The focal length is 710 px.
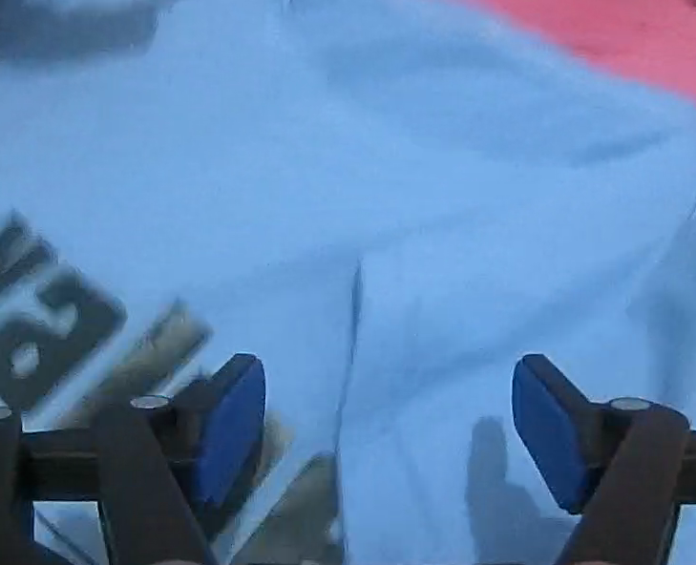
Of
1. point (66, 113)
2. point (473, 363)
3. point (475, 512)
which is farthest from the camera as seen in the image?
point (66, 113)

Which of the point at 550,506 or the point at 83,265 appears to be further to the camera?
the point at 83,265

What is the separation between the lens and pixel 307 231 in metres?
0.222

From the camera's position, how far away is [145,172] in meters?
0.236

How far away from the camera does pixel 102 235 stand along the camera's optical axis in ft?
0.722

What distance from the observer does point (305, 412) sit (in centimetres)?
18.8

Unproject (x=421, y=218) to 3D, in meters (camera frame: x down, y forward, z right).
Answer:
(-0.020, 0.224, 0.023)

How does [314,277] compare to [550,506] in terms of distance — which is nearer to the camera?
[550,506]

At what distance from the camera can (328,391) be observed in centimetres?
19.2

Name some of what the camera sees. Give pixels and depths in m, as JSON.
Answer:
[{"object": "flat blue shirt", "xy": [373, 114], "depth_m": 0.251}]

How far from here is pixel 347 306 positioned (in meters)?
0.207

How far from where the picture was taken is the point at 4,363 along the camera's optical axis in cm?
19.3

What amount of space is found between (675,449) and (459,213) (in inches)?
5.85

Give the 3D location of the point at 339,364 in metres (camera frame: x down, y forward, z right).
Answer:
(0.022, 0.196, -0.002)

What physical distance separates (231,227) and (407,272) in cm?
5.7

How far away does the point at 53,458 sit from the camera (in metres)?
0.087

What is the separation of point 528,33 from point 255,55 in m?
0.113

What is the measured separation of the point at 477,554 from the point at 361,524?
30mm
